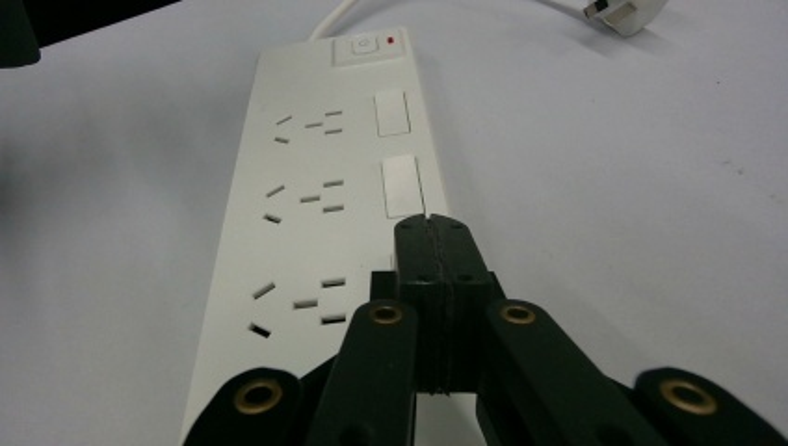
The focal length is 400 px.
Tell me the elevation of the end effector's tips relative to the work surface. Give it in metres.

0.042 m

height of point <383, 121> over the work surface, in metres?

0.025 m

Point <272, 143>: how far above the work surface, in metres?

0.024 m

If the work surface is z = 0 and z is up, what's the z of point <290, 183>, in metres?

0.024 m

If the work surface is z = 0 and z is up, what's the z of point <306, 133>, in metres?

0.024 m

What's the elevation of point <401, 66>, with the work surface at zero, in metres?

0.024 m

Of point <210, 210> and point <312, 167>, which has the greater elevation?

Point <312, 167>

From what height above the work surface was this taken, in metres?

0.138 m

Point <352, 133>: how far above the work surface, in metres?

0.024 m

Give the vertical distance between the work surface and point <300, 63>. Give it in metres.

0.024 m

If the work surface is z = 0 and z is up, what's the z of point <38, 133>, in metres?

0.000 m

